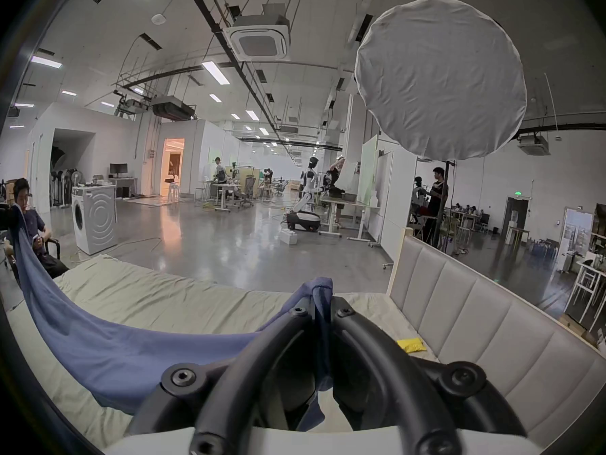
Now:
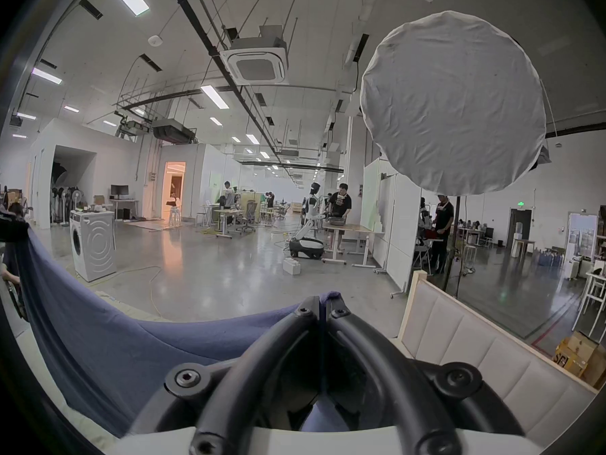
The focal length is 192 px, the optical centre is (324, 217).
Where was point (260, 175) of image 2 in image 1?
[259, 152]
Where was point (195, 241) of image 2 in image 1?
[194, 215]
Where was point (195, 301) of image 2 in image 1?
[194, 268]
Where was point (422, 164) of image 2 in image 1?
[410, 129]
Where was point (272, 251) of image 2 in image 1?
[269, 223]
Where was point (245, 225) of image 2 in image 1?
[243, 200]
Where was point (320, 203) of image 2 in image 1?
[318, 178]
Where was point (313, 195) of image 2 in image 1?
[311, 168]
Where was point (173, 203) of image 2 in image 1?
[172, 180]
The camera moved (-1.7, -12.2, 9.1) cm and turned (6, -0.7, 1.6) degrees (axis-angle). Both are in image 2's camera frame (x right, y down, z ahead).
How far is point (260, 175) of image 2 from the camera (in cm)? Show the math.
In image 1: (259, 152)
Lens distortion: small
With the camera's turn undone = (259, 152) rotated by (-6, 0.7, -1.6) degrees = (262, 176)
Shift in x = 262 - 260 = 2 px, too small to triangulate
Estimated depth ≈ 662.4 cm
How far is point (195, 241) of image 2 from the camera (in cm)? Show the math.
In image 1: (194, 215)
Lens distortion: too large to triangulate
Estimated depth ≈ 402.7 cm
